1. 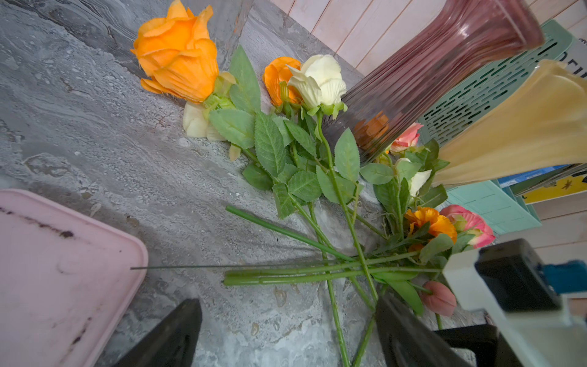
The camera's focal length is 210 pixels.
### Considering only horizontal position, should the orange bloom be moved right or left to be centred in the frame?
right

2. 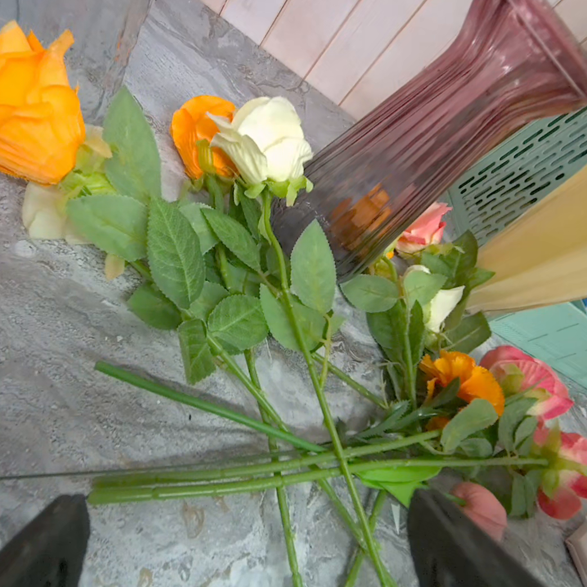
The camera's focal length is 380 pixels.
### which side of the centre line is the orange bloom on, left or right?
left

